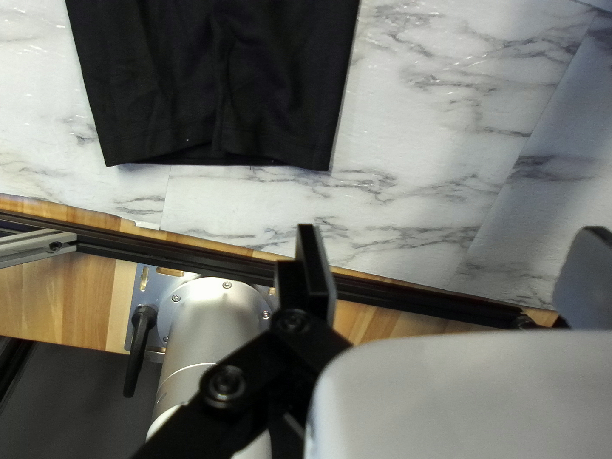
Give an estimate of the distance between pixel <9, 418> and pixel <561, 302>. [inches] The distance is about 35.3 inches.
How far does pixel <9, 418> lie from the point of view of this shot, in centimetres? Pixel <9, 418> sits about 73.9 centimetres away.
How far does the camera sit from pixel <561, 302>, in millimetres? 159 millimetres.
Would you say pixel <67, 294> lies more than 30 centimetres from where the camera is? yes
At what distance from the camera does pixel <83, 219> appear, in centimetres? Maybe 40.9 centimetres.
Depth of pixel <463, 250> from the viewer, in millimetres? I'd estimate 479 millimetres.
